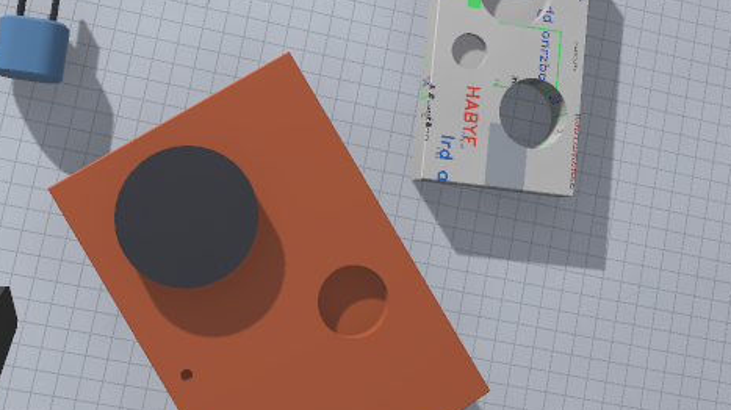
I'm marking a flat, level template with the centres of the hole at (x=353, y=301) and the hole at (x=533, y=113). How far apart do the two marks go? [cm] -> 11cm.
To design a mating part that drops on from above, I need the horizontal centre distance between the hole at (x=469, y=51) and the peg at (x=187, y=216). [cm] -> 13cm.
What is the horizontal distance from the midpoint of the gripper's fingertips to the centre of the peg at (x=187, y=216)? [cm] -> 3cm.
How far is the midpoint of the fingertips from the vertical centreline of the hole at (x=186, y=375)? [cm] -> 6cm.
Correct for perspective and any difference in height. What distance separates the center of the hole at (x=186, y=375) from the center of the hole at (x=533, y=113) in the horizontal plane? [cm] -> 17cm.
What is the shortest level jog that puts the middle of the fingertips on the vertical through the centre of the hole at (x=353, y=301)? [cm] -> 4cm.
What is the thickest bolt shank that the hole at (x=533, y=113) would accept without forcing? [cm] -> 3cm.
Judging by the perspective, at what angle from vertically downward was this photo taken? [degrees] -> 11 degrees.
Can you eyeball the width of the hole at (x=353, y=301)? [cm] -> 3cm.
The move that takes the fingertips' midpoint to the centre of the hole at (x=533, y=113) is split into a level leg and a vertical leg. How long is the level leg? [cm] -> 12cm.
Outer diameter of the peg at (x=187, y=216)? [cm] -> 5cm.
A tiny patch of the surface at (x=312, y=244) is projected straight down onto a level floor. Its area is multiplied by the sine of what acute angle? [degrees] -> 90 degrees.
